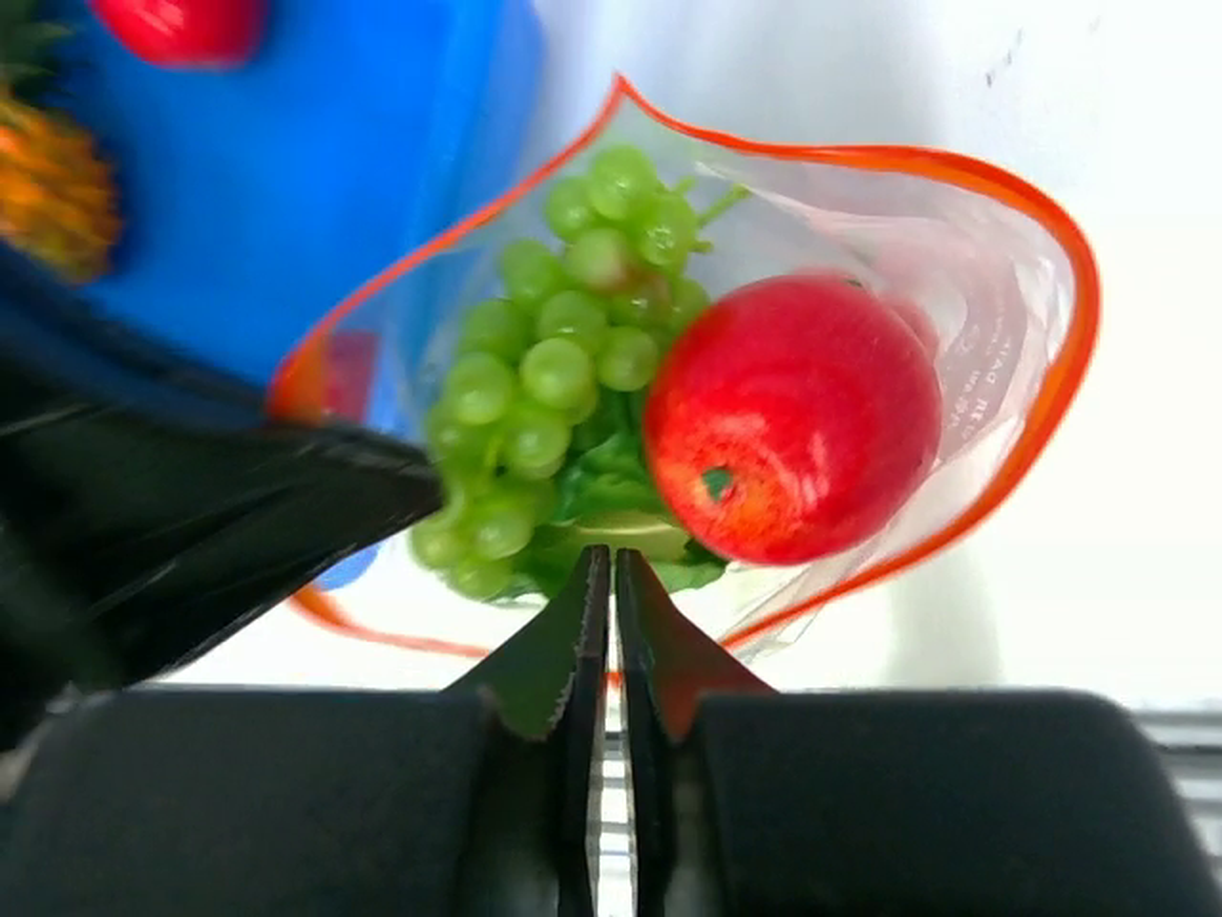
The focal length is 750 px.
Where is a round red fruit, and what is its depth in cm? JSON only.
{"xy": [795, 402], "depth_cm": 17.9}
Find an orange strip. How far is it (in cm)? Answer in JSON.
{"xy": [294, 400], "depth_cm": 16.4}
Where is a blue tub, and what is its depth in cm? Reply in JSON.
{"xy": [281, 176], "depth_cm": 42.4}
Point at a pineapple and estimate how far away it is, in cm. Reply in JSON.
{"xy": [58, 186], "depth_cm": 39.0}
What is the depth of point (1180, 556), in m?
0.345
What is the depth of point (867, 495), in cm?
18.4
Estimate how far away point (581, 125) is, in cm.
38.0
